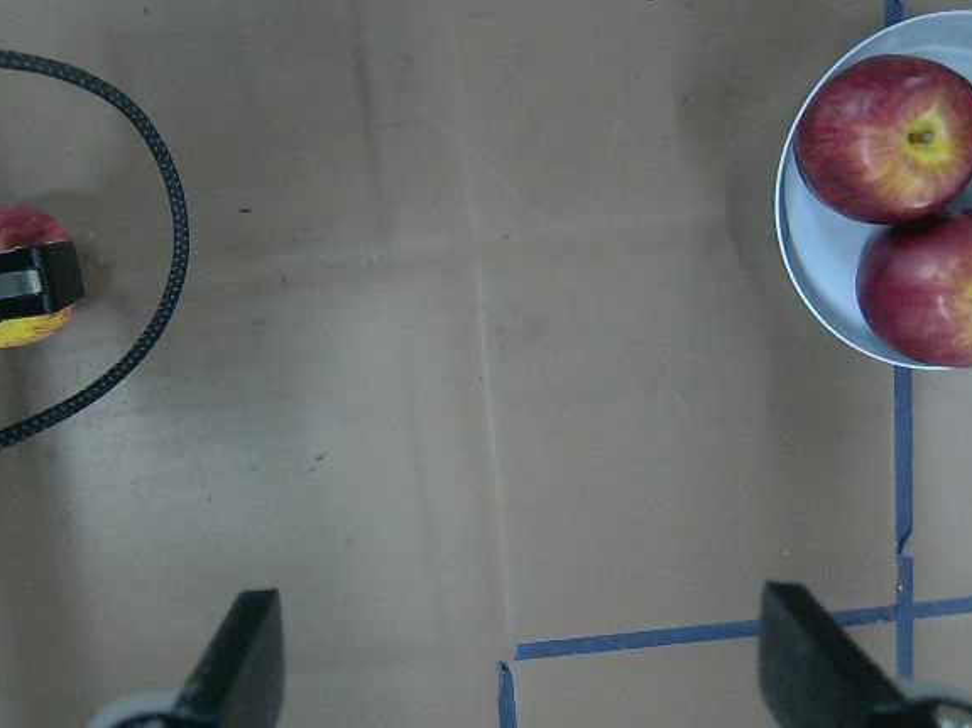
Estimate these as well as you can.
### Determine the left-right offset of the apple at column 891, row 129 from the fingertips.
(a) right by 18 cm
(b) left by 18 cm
a

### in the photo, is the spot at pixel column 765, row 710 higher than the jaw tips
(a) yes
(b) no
b

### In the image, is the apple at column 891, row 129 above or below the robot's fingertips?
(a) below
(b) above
b

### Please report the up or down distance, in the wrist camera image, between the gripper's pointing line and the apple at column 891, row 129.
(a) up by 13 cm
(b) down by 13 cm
a

